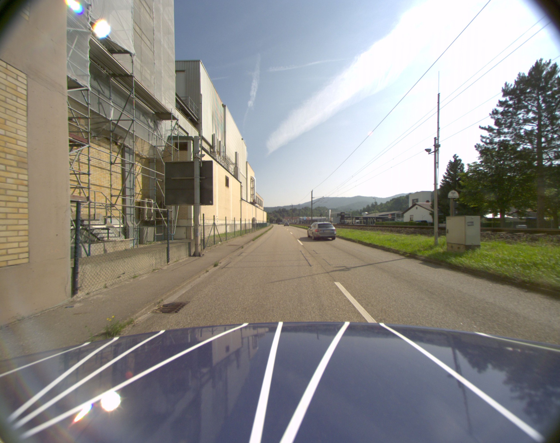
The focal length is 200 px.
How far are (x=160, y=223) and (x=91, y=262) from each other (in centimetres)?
938

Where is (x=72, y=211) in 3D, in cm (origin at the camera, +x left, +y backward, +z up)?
(401, -378, 24)

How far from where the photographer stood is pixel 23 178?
3.05 meters

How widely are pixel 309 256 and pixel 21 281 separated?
27.8ft

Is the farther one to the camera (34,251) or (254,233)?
(254,233)

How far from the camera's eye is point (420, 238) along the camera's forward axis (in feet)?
37.5

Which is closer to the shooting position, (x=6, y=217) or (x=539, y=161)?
(x=6, y=217)

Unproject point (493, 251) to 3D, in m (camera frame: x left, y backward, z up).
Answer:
(-7.47, -6.90, -0.96)

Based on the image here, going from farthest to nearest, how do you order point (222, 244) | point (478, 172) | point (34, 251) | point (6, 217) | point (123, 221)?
point (478, 172) → point (222, 244) → point (123, 221) → point (34, 251) → point (6, 217)

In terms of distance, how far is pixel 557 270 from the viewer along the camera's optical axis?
4306mm

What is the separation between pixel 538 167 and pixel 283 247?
26.9 meters

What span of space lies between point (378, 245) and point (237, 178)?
2333cm

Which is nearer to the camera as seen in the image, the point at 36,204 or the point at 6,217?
the point at 6,217

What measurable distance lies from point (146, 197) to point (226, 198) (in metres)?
9.26

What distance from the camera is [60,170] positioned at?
11.6 ft

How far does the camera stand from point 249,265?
7.86 meters

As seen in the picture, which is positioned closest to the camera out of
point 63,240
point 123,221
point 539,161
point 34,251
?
point 34,251

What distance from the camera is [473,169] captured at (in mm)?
26176

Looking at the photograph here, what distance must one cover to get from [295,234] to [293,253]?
14.6m

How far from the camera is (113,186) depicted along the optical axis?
10.4 m

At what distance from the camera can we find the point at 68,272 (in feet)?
12.0

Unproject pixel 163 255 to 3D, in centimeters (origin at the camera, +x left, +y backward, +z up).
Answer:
(400, -668, -109)

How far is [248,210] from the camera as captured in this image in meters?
34.8
